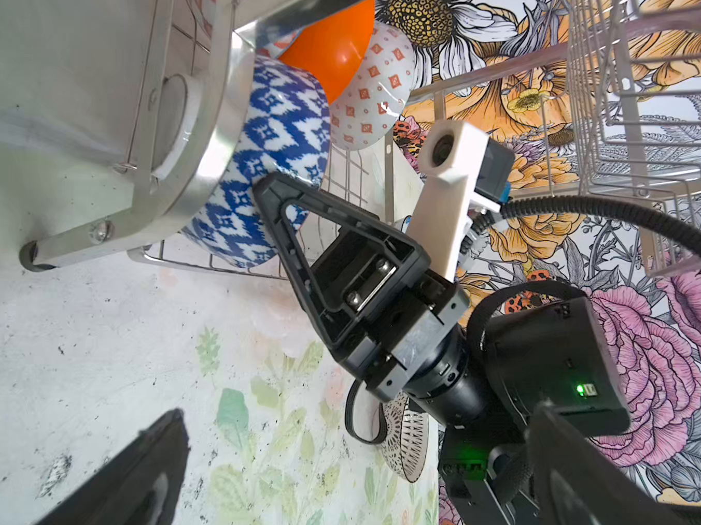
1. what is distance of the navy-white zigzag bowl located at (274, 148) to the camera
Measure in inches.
Looks like 6.2in.
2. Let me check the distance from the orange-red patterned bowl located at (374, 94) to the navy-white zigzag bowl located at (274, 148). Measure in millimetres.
Straight line: 165mm.
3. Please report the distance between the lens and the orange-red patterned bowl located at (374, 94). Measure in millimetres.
I'd say 288mm.
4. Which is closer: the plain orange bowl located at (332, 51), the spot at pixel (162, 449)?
The spot at pixel (162, 449) is nearer the lens.
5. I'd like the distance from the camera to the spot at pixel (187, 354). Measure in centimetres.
That's 27.3cm.
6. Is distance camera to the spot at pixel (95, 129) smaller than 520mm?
yes
